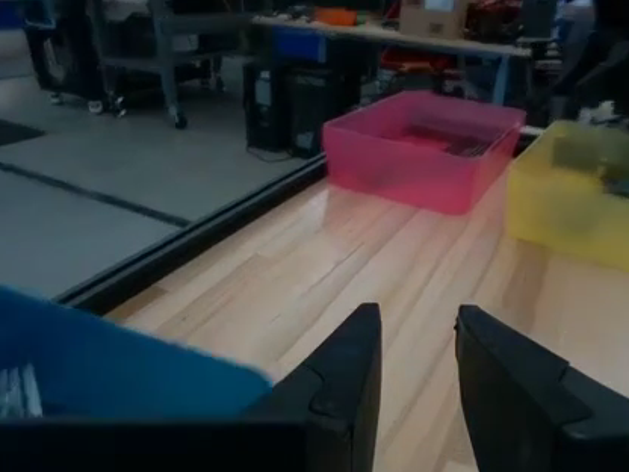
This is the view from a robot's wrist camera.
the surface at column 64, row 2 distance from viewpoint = 11.9 feet
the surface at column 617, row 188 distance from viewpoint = 1.8 feet
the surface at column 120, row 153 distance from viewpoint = 10.2 feet
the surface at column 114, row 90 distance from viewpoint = 12.4 feet
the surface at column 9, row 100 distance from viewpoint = 13.4 feet
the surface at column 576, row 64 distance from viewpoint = 1.5 feet
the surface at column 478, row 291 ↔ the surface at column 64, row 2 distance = 13.3 feet
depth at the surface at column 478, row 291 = 1.3 feet
